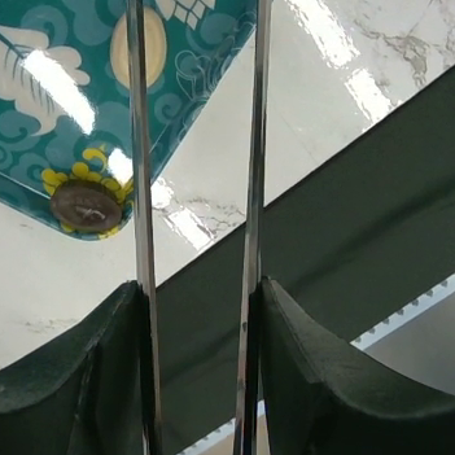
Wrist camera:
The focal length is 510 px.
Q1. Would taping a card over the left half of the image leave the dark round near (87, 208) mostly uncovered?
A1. No

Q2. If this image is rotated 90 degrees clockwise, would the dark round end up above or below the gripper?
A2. Above

